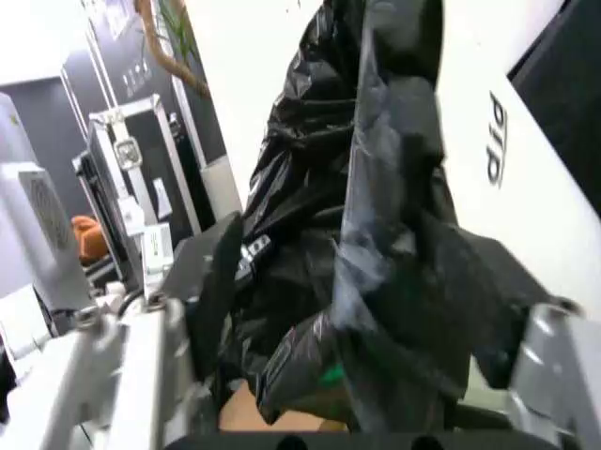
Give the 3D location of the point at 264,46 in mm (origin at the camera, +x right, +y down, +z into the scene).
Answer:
(-69, -287, 643)

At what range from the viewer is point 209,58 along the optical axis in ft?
2.49

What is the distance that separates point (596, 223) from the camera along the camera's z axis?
363 mm

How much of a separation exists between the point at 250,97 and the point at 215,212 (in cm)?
59.7

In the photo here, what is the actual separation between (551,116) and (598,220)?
0.362 feet

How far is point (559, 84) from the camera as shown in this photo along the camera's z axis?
1.135ft

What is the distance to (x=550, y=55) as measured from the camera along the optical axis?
1.134ft

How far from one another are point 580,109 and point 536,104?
40mm

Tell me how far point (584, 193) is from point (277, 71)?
52.3 cm

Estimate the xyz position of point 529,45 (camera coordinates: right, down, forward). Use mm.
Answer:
(289, -170, 374)

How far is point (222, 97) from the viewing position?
0.78m

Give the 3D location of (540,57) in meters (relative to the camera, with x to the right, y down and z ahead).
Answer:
(0.285, -0.149, 0.353)

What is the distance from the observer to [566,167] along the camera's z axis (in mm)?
362

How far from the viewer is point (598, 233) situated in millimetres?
364

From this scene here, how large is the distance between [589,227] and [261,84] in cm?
58.9

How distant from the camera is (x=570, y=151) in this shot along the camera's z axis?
0.35 m

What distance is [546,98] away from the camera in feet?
1.17
